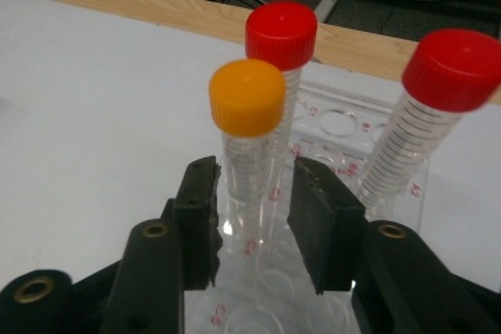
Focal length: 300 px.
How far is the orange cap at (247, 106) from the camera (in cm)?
8.2
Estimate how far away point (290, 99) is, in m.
0.103
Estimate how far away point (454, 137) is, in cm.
21.6
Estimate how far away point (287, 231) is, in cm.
17.5
